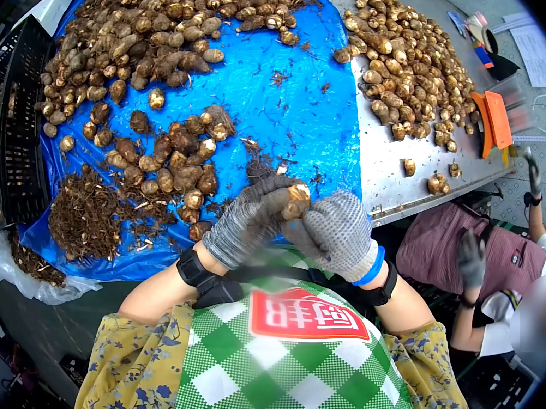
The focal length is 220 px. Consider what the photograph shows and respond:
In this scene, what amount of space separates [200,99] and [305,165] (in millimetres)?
268

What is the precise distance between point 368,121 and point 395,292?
402 millimetres

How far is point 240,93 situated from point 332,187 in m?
0.29

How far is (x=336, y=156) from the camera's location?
1.535 feet

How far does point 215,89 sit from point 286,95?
154 mm

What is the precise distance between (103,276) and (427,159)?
0.93 m

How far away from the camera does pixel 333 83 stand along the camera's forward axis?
1.457ft

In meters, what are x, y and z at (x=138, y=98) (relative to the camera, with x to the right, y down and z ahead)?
(-0.302, -0.244, 0.376)

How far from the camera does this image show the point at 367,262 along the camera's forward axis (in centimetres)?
23.7

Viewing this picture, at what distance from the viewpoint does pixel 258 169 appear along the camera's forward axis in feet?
1.36

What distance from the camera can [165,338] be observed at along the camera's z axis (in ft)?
0.54

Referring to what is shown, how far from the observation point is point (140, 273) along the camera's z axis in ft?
1.32

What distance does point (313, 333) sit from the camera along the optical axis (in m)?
0.18

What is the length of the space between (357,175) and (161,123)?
1.496 feet

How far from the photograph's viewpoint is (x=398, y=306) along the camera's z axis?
0.787ft

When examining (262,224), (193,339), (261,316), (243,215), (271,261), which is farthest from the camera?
(271,261)

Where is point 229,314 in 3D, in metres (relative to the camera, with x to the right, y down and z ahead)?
(-0.043, 0.109, 0.192)

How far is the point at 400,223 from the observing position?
1.29 m

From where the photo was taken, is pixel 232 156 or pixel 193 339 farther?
pixel 232 156

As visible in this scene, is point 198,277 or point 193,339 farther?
point 198,277

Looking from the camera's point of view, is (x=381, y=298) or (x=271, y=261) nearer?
(x=381, y=298)

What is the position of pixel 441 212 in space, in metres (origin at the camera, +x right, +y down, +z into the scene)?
(0.766, 0.036, 0.763)

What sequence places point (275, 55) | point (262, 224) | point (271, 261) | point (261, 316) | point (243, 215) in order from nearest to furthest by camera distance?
1. point (261, 316)
2. point (243, 215)
3. point (262, 224)
4. point (271, 261)
5. point (275, 55)
